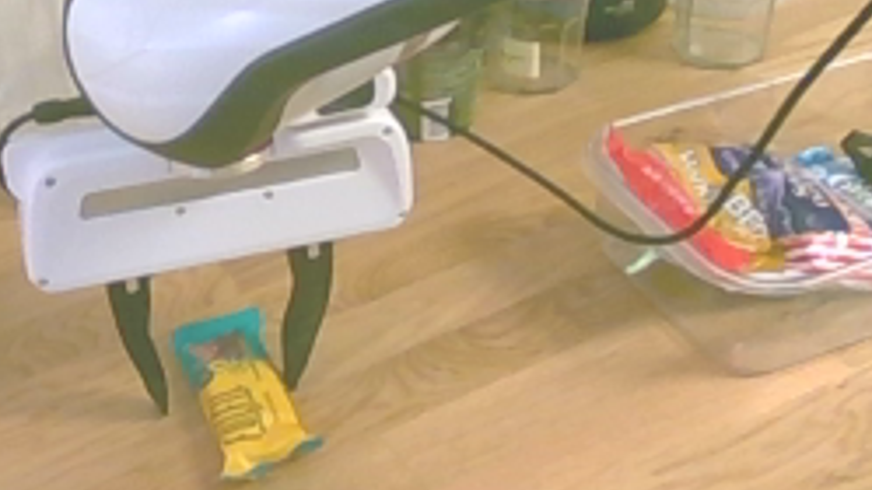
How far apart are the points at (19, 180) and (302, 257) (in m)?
0.154
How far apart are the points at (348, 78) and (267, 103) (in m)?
0.060
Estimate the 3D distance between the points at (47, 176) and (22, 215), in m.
0.025
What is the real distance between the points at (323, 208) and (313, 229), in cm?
1.3
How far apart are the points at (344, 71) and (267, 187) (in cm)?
17.3
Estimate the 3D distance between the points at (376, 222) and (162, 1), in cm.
26.7
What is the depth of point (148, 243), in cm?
68.0
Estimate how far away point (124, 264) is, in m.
0.682
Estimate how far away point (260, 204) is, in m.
0.685
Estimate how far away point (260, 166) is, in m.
0.676
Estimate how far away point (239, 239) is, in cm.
69.3
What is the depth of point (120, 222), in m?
0.669
